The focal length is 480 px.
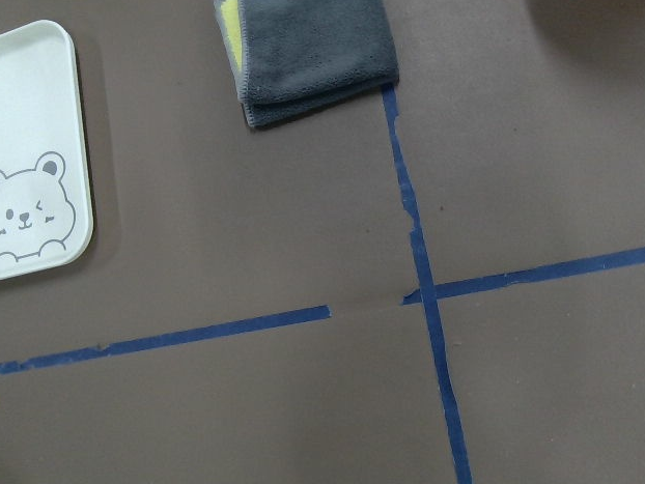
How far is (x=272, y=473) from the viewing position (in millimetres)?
350

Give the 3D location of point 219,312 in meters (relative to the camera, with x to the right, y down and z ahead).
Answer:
(-0.080, 0.055, 0.372)

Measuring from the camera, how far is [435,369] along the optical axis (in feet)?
1.087

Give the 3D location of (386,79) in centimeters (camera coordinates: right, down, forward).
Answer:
(4.7, -12.1, 35.6)

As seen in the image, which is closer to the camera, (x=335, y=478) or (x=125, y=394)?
(x=335, y=478)

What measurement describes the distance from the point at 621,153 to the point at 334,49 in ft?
0.698

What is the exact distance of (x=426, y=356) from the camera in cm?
33.3

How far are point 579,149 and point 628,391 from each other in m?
0.160

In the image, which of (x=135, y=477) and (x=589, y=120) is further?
(x=135, y=477)

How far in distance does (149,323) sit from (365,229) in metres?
0.189

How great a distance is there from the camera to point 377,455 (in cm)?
33.4

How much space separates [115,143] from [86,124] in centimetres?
3.6

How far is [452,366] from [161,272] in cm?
23.5

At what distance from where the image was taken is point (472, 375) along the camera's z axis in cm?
32.5

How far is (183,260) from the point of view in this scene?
15.14 inches

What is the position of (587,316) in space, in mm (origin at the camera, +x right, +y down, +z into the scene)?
(173, 49, 313)

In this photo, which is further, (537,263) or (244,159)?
(244,159)

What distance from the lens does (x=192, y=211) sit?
1.271 feet

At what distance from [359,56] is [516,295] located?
205 mm

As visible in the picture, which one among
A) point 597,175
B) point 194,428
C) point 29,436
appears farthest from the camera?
point 29,436

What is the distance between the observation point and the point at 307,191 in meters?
0.367

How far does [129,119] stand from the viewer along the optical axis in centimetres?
41.1

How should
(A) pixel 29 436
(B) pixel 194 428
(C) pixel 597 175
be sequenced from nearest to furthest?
1. (C) pixel 597 175
2. (B) pixel 194 428
3. (A) pixel 29 436
